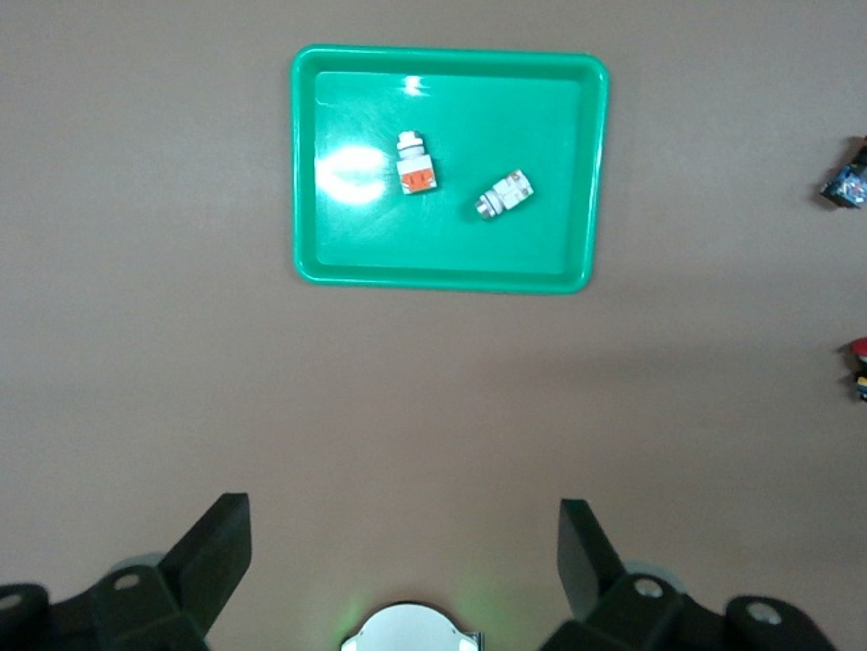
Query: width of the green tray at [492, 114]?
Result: about 0.333 m
